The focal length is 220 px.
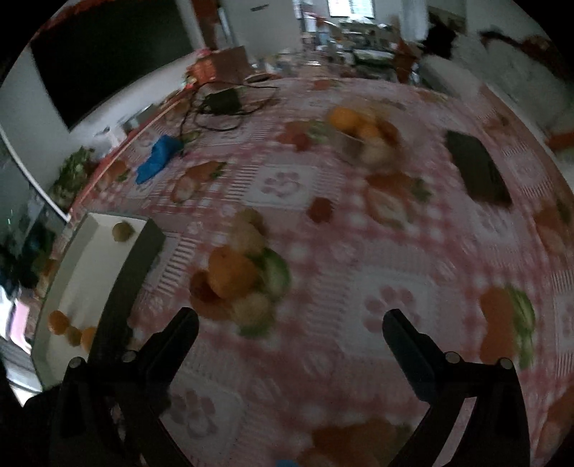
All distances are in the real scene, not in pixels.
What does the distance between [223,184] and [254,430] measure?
0.257m

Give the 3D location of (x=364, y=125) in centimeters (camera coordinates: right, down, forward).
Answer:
(8.9, -14.1, 22.4)

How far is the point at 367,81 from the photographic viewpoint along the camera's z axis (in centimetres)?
40.6

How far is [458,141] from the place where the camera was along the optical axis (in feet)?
0.769

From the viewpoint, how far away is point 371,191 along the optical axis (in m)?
0.215

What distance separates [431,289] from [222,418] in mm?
191

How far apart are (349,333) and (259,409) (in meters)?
0.086

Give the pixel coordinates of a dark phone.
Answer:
(477, 169)

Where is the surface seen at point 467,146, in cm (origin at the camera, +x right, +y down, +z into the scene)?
(26.7, -14.8, 22.6)

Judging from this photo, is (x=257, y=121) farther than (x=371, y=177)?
Yes

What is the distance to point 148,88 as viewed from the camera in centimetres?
143.3

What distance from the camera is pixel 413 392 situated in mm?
112

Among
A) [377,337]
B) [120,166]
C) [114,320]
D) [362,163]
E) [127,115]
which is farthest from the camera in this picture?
[127,115]

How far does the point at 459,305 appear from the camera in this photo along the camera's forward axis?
13.7cm

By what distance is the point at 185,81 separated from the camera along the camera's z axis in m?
1.800

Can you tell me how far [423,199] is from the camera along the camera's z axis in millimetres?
199

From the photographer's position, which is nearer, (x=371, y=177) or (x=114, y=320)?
(x=114, y=320)

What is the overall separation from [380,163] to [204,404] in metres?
0.278
